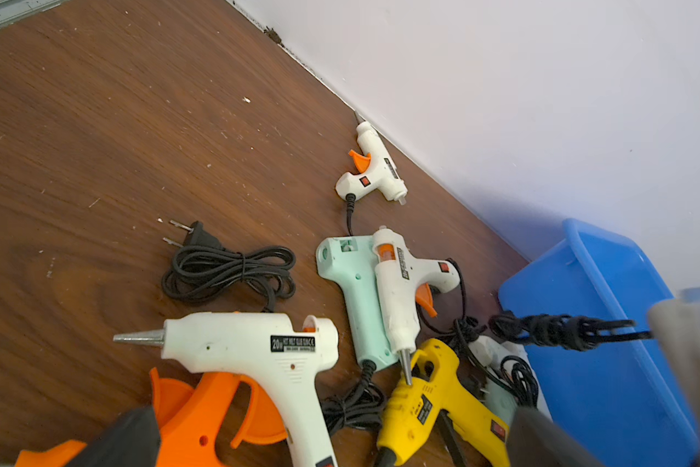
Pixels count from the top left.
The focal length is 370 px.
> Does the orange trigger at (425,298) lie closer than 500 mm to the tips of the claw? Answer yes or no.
yes
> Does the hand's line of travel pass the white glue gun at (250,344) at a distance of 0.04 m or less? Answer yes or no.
no
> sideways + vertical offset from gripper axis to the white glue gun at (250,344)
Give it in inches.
left: 1.7 in and down: 2.8 in
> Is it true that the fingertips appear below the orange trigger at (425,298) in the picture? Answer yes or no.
yes
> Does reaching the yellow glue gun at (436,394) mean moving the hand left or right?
right
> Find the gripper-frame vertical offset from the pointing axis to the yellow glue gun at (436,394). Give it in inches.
down: 6.9 in
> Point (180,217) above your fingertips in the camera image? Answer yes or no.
yes
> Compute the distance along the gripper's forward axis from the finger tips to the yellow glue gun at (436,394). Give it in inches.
5.5 in
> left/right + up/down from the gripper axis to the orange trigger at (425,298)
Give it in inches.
right: 3.6 in and down: 5.4 in
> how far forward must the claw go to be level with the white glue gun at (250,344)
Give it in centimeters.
9.0 cm
